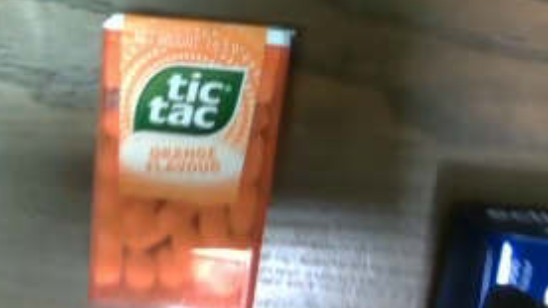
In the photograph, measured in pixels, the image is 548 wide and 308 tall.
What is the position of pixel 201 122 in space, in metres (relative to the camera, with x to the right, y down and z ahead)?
(-0.015, -0.007, 0.133)

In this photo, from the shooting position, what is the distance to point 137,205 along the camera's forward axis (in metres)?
0.137

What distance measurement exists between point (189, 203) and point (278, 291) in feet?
0.118

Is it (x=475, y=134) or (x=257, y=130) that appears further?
(x=475, y=134)

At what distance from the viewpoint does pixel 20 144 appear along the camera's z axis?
5.59 inches

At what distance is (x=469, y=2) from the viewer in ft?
0.488

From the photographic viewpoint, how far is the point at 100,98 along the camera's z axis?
0.142 meters

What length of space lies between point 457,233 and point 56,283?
0.093 meters

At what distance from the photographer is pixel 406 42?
0.149 metres

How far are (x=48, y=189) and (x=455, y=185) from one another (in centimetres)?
9.5

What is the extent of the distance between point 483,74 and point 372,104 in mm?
26

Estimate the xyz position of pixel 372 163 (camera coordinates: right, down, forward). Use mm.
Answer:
(22, 2, 155)

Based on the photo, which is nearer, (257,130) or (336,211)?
(257,130)

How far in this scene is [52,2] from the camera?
0.445ft

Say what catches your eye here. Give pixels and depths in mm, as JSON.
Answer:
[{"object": "orange mint box", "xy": [195, 163], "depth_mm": 135}]

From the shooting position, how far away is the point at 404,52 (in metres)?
0.150

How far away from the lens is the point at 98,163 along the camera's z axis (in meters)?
0.134
